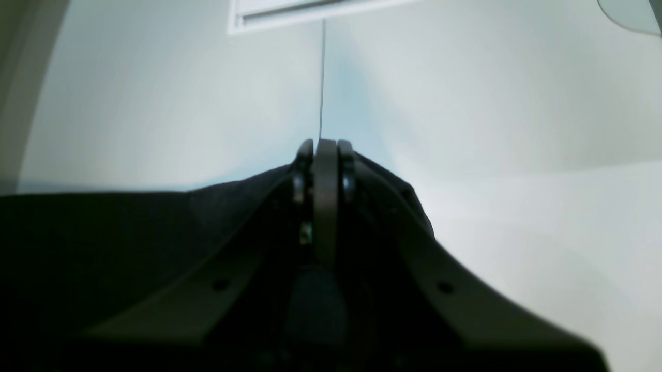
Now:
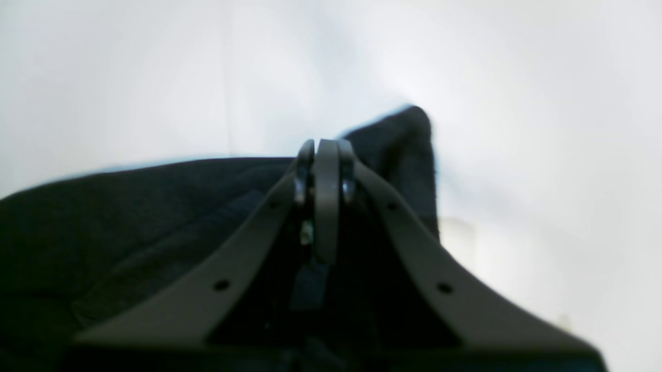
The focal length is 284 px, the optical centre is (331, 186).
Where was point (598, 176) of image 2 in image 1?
out of view
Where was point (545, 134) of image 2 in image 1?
out of view
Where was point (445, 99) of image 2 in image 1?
out of view
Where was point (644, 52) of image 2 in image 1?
out of view
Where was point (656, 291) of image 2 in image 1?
out of view
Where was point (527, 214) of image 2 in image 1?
out of view
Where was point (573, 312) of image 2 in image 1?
out of view
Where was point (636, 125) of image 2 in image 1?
out of view
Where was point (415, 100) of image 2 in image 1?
out of view
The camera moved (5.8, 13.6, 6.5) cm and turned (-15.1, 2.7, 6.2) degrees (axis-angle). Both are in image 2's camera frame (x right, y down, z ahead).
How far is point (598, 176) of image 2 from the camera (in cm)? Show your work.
In image 1: out of view, so can't triangulate
Estimated depth ≈ 14.4 cm
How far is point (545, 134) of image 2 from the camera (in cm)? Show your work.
In image 1: out of view, so can't triangulate
Estimated depth ≈ 15.0 cm
